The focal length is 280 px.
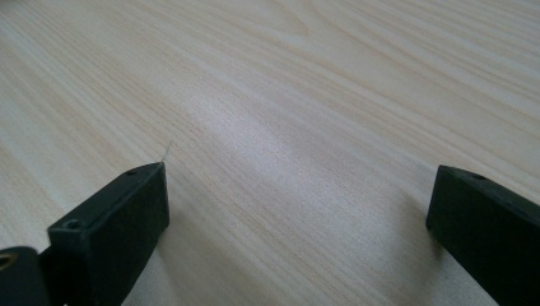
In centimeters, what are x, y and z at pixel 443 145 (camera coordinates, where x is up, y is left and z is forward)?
(0.3, -7.1, 11.2)

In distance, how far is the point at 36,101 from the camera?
0.123 metres

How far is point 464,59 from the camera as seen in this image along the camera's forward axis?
13.4 cm

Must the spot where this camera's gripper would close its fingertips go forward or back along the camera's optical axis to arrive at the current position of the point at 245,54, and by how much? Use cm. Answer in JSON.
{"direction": "forward", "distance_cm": 2.3}

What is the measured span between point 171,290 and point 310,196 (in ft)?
0.183

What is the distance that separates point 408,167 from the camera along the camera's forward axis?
0.352 ft

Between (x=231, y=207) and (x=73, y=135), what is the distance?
74 mm

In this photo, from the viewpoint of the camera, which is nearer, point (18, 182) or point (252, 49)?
point (18, 182)

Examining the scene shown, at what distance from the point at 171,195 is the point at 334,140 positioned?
2.64 inches

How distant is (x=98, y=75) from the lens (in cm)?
13.0

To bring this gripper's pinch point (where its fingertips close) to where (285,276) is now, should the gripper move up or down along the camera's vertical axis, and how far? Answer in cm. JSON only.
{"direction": "down", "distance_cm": 3.3}

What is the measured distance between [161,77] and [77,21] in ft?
0.220

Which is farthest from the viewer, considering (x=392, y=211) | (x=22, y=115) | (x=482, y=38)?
(x=482, y=38)

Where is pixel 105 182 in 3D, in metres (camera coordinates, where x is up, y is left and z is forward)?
(-0.011, 0.062, 0.104)

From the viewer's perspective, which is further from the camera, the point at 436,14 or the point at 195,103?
the point at 436,14

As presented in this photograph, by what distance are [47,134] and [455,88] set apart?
179mm

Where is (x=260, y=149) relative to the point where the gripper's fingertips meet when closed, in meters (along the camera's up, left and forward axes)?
(0.008, 0.012, -0.001)

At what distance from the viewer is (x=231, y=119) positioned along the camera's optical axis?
0.387ft

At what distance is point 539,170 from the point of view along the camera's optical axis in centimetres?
10.6

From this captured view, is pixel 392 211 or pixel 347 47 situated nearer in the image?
pixel 392 211

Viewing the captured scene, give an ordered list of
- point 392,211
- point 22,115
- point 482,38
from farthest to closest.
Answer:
point 482,38
point 22,115
point 392,211

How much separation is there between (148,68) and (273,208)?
0.296ft

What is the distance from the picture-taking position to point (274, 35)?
5.58 inches

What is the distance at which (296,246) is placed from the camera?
0.094 meters

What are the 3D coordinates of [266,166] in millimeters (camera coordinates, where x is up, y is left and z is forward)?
(-5, 1, 108)

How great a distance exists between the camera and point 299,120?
0.386 ft

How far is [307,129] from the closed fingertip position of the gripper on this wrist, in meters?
0.018
